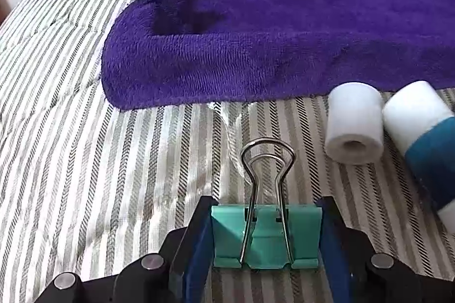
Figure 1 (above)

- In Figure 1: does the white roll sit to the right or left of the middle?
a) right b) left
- a)
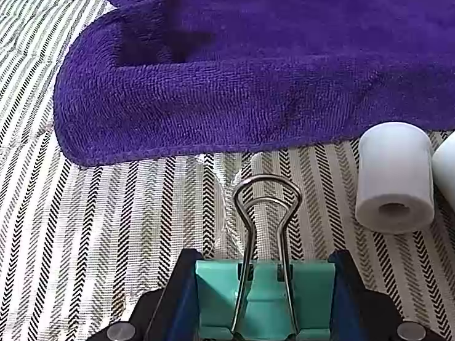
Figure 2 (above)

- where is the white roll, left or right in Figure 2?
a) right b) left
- a)
